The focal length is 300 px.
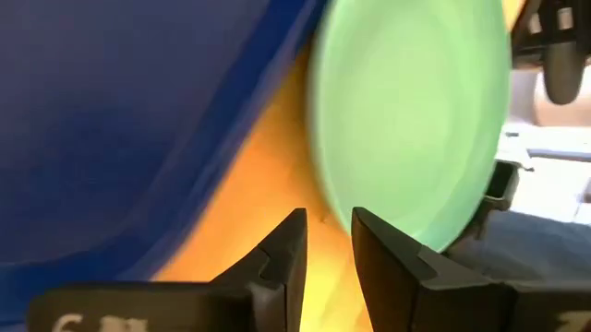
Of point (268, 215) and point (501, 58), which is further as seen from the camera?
point (501, 58)

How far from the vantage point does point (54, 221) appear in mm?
132

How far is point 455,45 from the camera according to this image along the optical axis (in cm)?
28.2

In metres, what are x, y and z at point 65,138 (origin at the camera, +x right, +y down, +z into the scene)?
(-0.102, -0.013, 0.129)

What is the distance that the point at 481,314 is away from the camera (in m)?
0.039

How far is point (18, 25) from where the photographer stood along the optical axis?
0.112 metres

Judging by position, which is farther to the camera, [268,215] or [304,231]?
[268,215]

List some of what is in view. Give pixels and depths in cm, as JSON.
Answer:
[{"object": "plate", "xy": [416, 110], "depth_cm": 27.0}]

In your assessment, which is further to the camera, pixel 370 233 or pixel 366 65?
pixel 366 65

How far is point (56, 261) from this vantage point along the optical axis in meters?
0.133

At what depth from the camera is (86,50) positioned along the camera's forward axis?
12.7 cm

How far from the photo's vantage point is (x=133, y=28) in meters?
0.135

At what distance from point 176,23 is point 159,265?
0.119 m

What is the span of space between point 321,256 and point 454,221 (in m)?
0.135

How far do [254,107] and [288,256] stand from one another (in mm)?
113

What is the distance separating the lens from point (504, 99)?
0.301 m

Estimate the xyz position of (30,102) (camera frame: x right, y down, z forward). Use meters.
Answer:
(-0.109, -0.027, 0.120)

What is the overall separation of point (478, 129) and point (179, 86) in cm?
29.5
